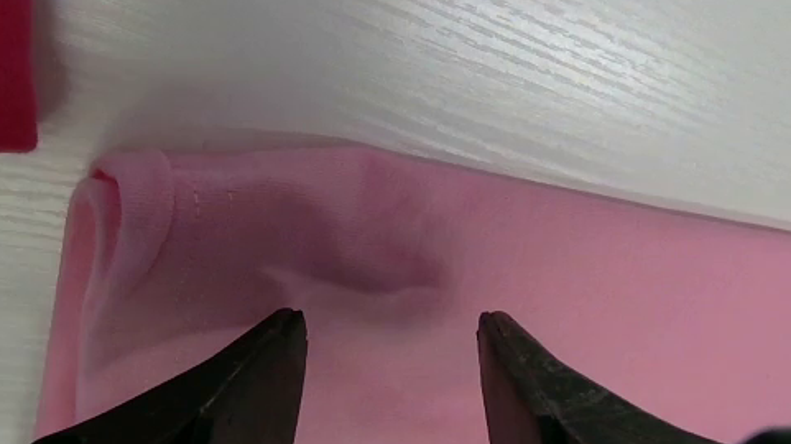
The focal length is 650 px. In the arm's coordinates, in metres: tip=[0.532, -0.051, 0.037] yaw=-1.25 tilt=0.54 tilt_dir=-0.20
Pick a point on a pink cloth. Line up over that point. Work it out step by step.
Pink cloth: at (734, 331)
Where the gripper would land: (374, 290)
Offset right in the image ≈ 0.117 m
Offset up in the image ≈ -0.034 m
Image right, in the arm's axes = (cos(yaw), sin(yaw)) = (cos(-1.25), sin(-1.25)) = (0.315, -0.949)
Image up, in the arm's axes = (-sin(yaw), cos(yaw)) = (0.949, 0.315)
Move = offset right × image right + offset up × image up = 0.117 × (0.315, -0.949) + (-0.034) × (0.949, 0.315) = (0.005, -0.122) m
New position = tip + move = (0.532, -0.051) + (0.005, -0.122) = (0.537, -0.173) m
Length of the move = √(0.005² + (-0.122)²) = 0.122 m
Lined up before moving (within 0.02 m)? 0.122 ≥ 0.02, so no
